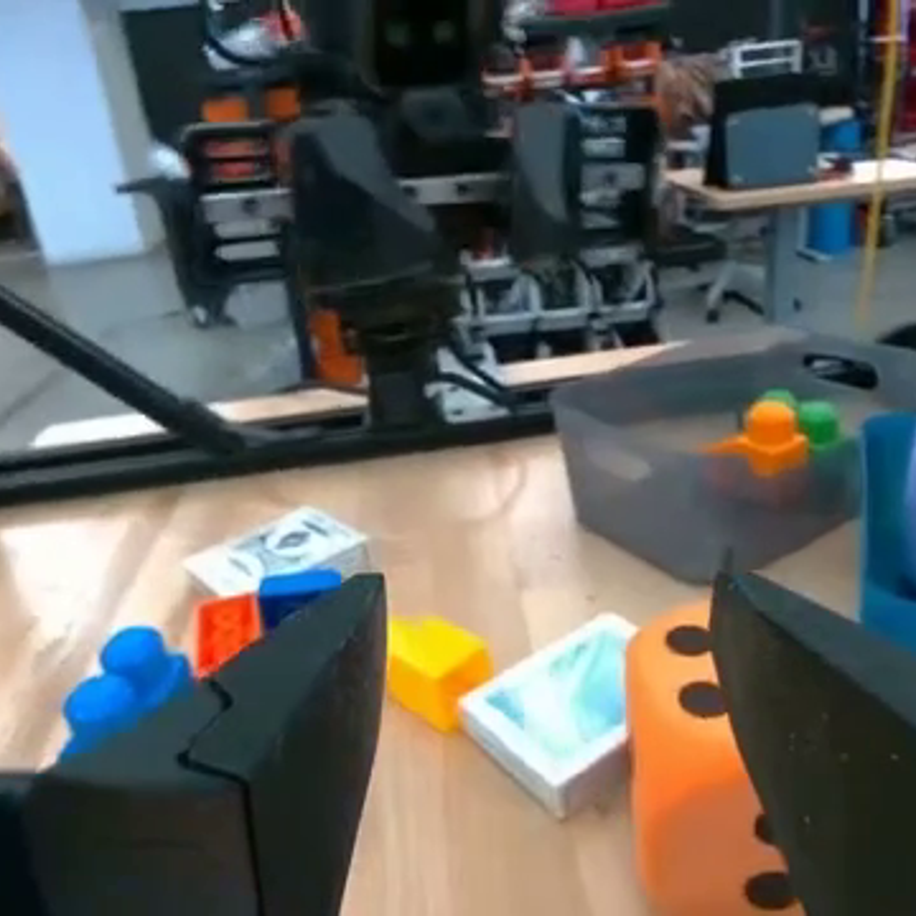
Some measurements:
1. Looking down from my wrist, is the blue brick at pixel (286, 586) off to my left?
Yes
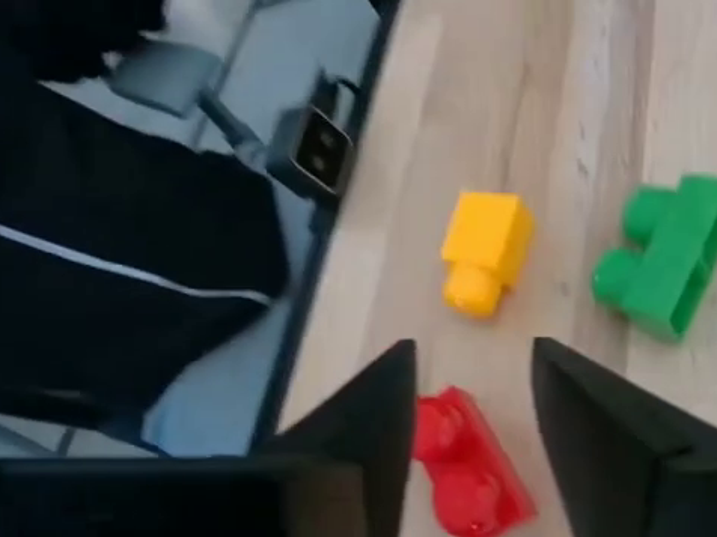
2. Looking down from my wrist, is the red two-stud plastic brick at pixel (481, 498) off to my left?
No
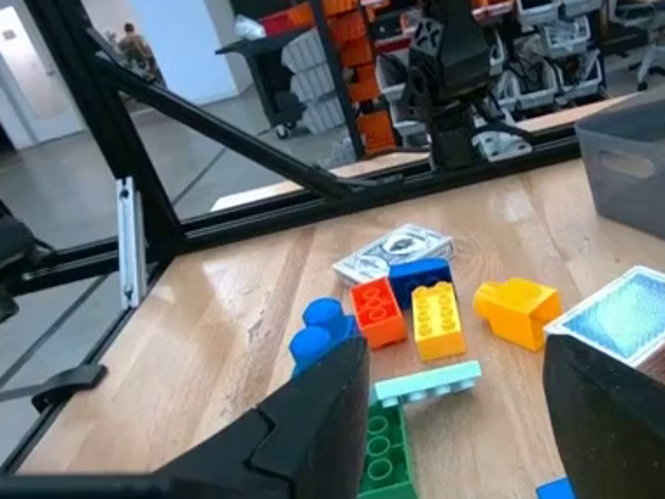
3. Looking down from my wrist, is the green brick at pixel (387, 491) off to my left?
Yes
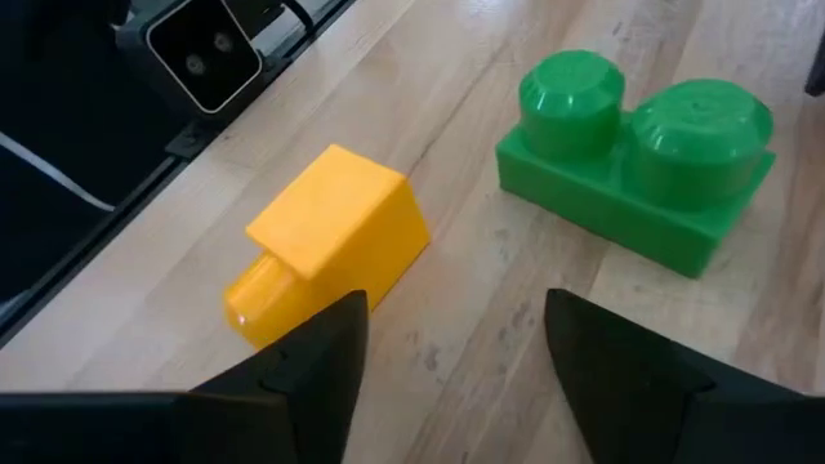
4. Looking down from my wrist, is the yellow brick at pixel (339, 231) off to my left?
Yes
